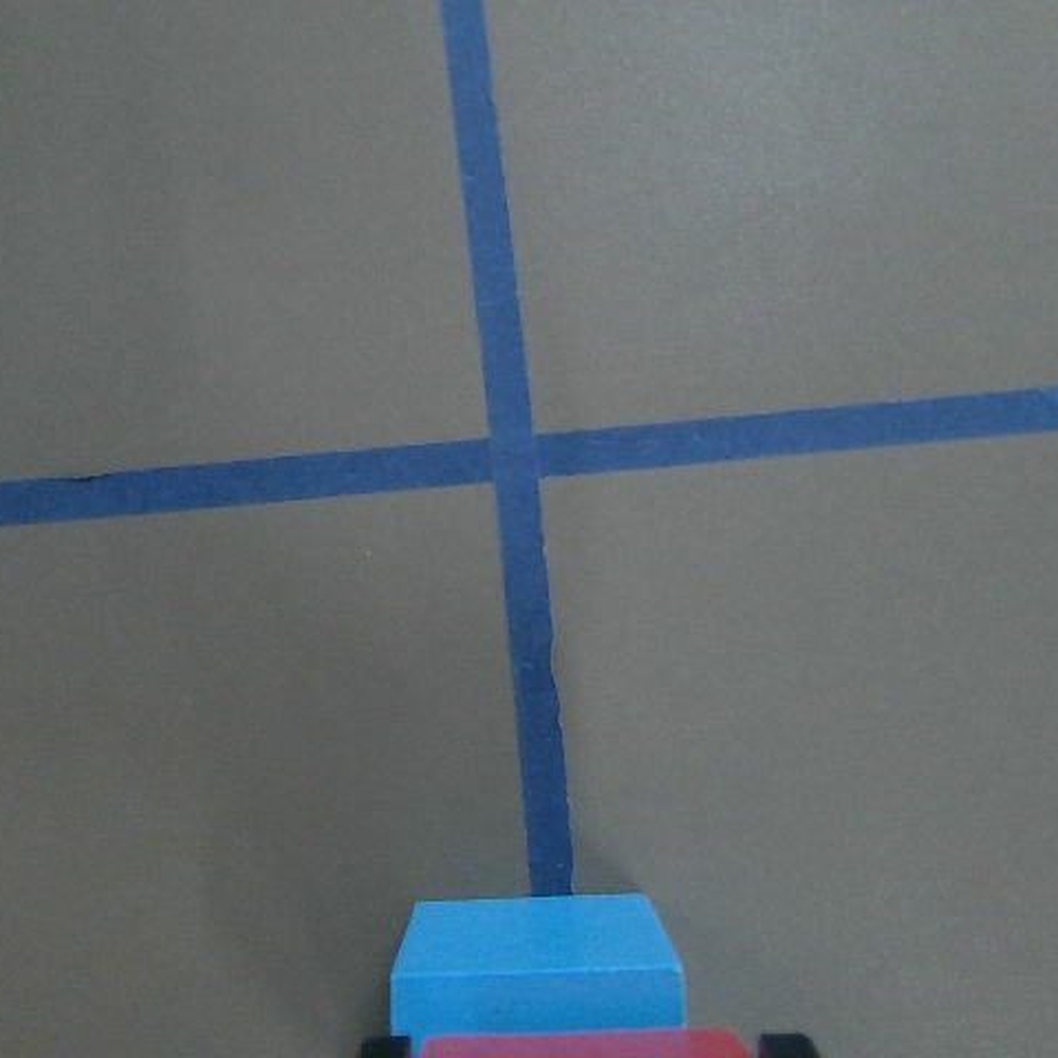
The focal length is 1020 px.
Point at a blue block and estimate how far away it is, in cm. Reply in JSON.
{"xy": [541, 964], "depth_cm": 17.7}
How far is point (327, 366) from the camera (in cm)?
22.8
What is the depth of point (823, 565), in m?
0.23
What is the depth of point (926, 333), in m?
0.23
